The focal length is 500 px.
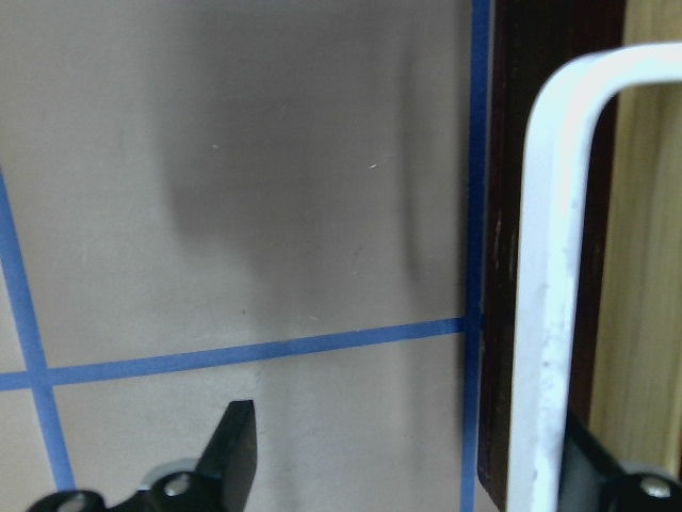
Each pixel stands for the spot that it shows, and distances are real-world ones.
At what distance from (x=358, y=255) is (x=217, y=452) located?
171 mm

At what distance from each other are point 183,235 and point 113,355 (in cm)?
7.6

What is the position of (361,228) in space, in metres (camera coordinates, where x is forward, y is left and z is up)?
(0.270, -0.006, 0.014)

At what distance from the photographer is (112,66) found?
0.745 feet

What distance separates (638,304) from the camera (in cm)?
16.8

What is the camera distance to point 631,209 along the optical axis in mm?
160

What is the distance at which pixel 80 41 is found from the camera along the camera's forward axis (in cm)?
22.2

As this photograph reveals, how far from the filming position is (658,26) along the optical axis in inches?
6.22

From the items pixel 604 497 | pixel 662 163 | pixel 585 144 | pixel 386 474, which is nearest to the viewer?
pixel 604 497

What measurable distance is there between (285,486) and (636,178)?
0.259 meters

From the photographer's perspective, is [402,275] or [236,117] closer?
[236,117]

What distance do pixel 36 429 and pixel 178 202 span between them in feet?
0.479

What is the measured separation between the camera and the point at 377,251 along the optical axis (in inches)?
10.85

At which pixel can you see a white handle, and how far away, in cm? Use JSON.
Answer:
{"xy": [548, 268], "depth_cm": 12.9}

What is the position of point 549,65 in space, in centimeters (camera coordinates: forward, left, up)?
(21.1, -8.5, 8.0)

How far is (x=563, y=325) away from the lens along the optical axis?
0.130 meters

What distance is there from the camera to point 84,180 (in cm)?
23.8

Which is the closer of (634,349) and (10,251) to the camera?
(634,349)
